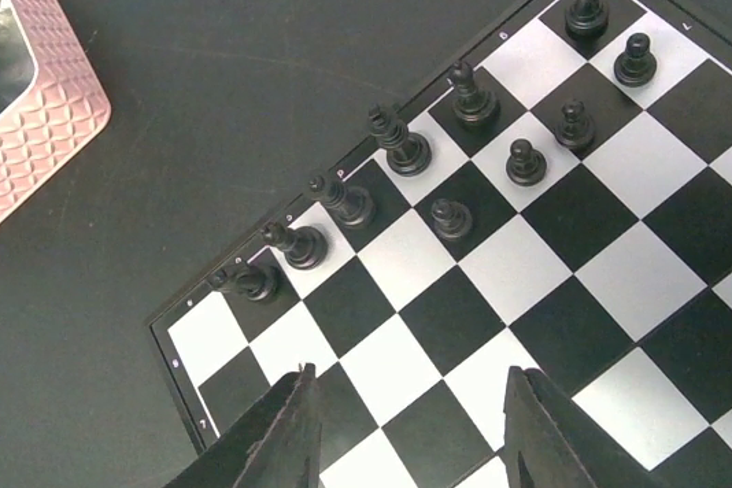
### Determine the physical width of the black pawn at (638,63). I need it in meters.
0.015

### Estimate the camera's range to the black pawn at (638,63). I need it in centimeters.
20.4

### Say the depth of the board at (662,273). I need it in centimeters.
18.8

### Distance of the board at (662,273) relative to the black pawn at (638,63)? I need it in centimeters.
8.0

